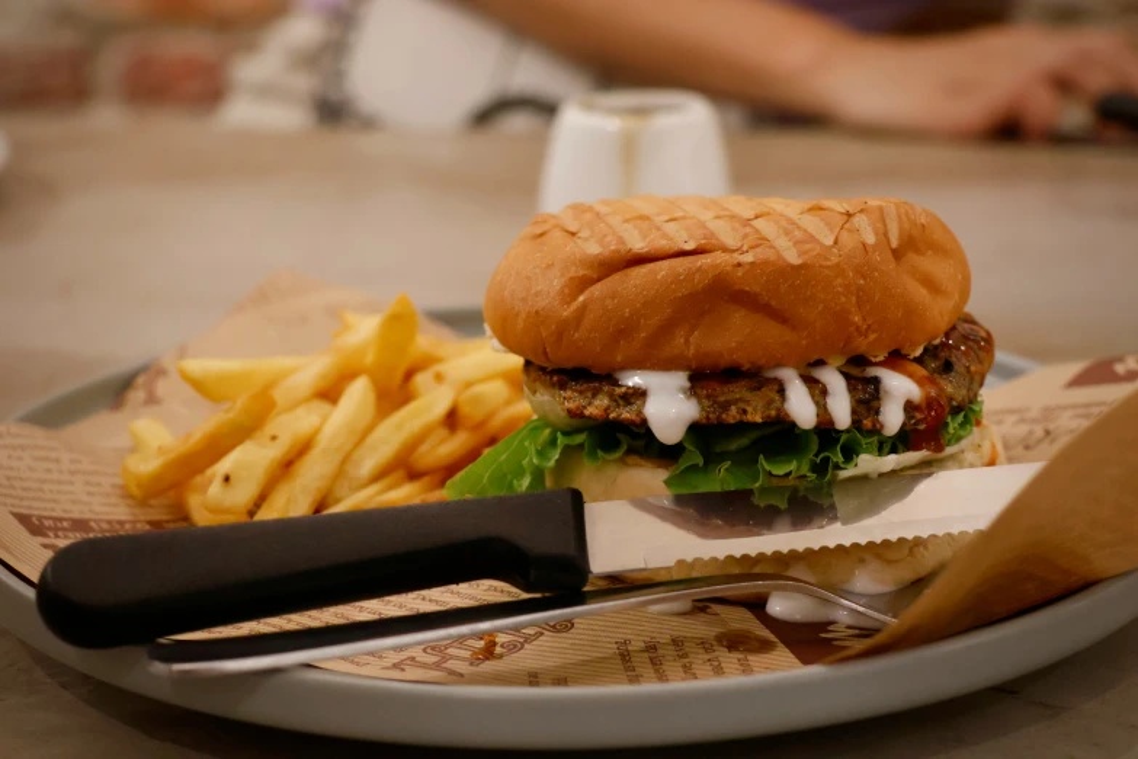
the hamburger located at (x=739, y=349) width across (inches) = 4.4
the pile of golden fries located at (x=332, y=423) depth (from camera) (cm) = 44.3
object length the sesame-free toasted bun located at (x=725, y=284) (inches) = 4.3
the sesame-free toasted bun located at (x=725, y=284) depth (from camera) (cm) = 39.3
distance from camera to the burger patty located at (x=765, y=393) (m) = 0.396
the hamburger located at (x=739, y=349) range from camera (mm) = 395
